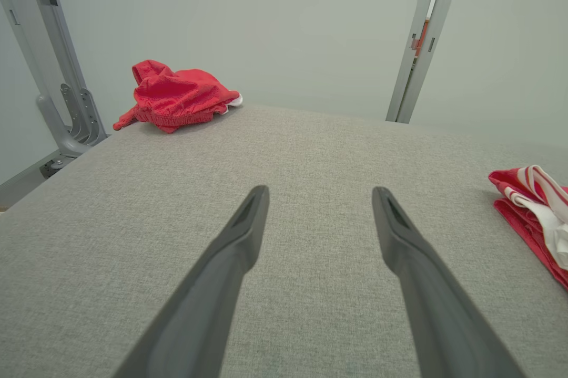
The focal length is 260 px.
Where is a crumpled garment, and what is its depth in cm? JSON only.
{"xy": [179, 97], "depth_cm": 35.4}
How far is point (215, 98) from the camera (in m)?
0.387
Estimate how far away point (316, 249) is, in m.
0.224
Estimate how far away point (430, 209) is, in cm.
27.6
